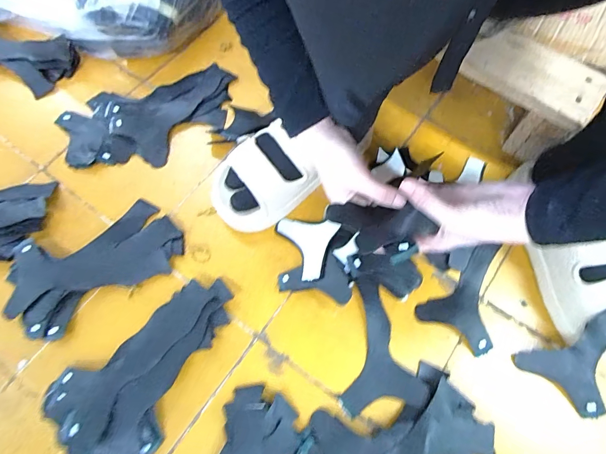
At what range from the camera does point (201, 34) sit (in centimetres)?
62.0

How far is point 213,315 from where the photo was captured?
43.5 centimetres

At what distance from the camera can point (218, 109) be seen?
1.836ft

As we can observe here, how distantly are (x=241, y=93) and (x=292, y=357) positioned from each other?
15.99 inches

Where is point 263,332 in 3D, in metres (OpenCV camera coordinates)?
(-0.046, 0.129, 0.438)

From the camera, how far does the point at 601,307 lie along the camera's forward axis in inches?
14.50

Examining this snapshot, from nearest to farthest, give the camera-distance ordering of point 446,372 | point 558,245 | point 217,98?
point 558,245 < point 446,372 < point 217,98

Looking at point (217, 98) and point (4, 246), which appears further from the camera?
point (217, 98)

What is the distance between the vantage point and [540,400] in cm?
39.2

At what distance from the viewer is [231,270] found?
466 millimetres

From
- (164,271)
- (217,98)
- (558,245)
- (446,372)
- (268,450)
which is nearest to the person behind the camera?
(558,245)

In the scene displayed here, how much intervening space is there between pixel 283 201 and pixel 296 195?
2.1 cm

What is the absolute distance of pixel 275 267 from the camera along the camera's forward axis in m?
0.466

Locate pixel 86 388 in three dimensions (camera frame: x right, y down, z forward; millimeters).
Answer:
(-236, 178, 406)

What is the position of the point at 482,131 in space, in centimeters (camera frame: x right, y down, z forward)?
(27.2, -14.3, 53.0)

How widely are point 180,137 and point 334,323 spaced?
0.348 m

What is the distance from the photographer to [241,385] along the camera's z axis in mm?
413

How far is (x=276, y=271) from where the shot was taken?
0.464 meters

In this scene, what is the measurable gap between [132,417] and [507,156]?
0.577 metres

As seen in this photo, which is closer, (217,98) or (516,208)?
(516,208)

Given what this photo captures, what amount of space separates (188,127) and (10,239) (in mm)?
271

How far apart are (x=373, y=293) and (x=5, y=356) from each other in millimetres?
444

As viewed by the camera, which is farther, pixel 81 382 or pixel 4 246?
pixel 4 246
